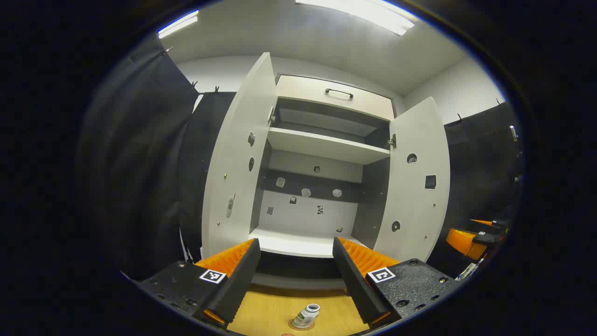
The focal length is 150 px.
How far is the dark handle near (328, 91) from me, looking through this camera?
I'd estimate 55.0 cm.
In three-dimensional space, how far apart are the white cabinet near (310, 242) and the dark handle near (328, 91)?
Somewhere around 73.7 cm.
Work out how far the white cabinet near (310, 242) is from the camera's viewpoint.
Around 55.9 cm.
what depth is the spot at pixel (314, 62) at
Looks like 153.3 cm.
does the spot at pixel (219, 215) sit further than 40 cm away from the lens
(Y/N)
N
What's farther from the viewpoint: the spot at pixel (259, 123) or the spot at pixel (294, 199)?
The spot at pixel (294, 199) is further.
